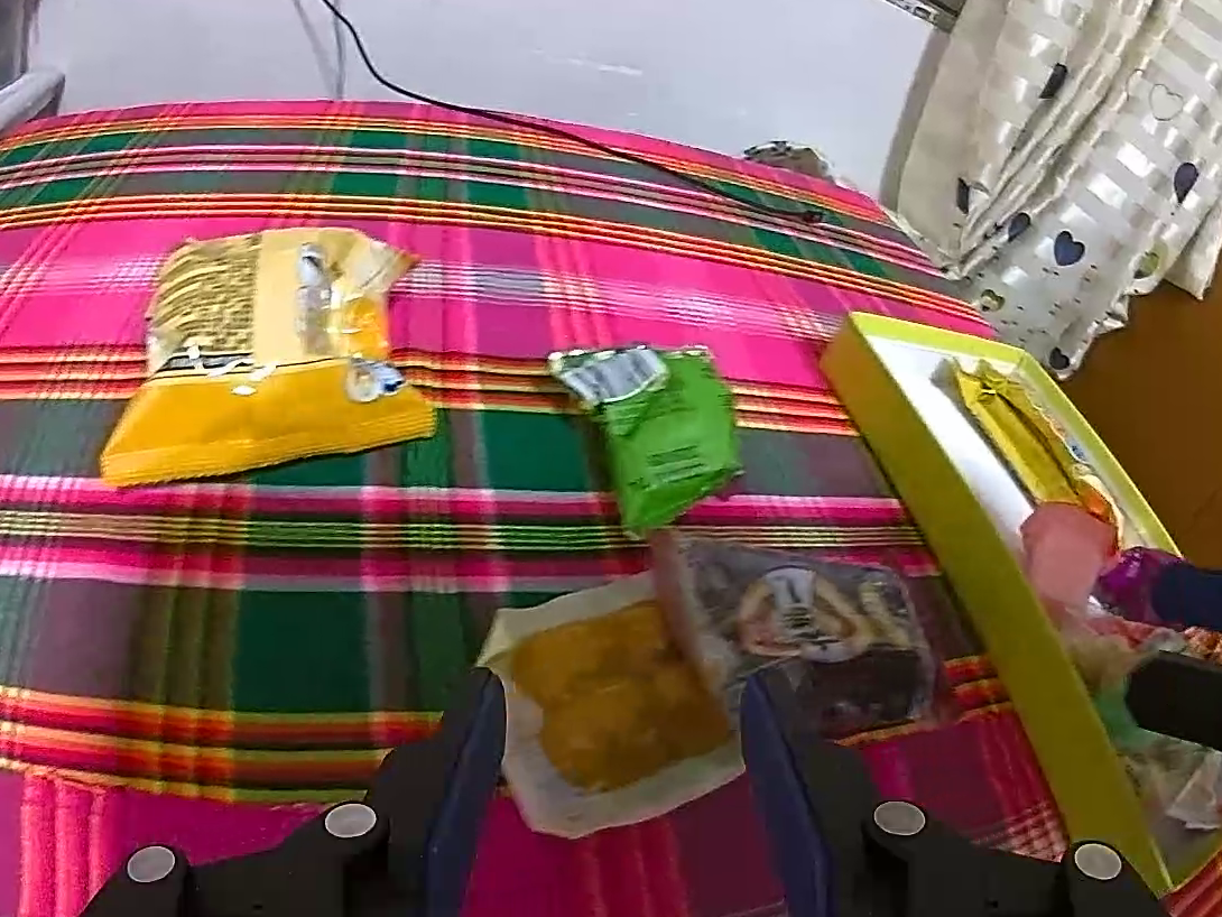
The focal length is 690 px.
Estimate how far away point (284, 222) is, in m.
0.29
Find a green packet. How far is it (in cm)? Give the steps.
Pixel: (662, 434)
Edge pixels: (601, 444), (727, 386)
Size in the image = √((727 − 601)² + (444 − 386)²) = 139 px
True size ≈ 4.7 cm
Depth = focal length × true size ÷ size in the image = 690 × 4.7 ÷ 139 = 23.3 cm
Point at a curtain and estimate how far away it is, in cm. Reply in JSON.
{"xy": [1127, 75], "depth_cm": 52.1}
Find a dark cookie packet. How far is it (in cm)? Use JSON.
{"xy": [813, 636], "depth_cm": 18.3}
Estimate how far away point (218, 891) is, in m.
0.07
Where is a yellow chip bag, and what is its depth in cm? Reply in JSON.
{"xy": [264, 367], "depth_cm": 17.4}
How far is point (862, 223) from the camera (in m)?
0.52
